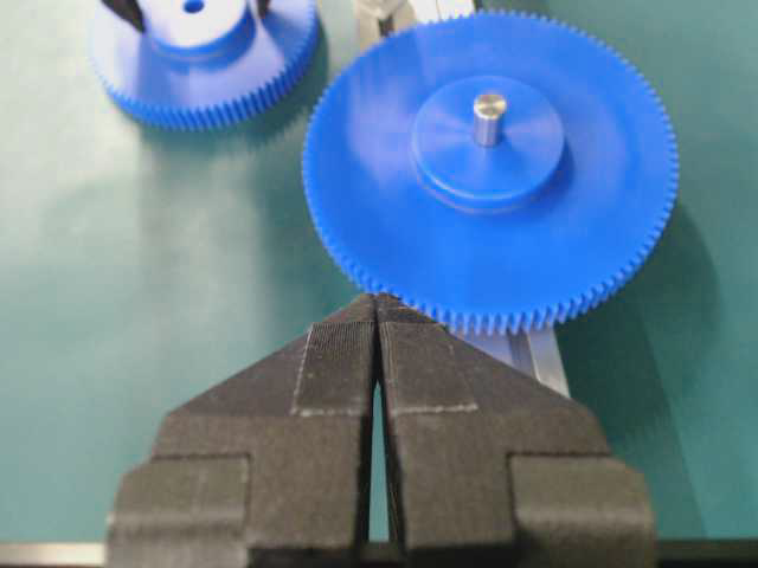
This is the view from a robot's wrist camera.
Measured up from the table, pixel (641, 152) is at 53 mm.
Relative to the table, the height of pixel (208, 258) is 0 mm.
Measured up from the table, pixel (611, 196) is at 52 mm.
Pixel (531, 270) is 51 mm above the table.
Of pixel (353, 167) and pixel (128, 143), pixel (353, 167) is higher.
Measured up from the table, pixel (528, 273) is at 51 mm.
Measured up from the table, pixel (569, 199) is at 52 mm.
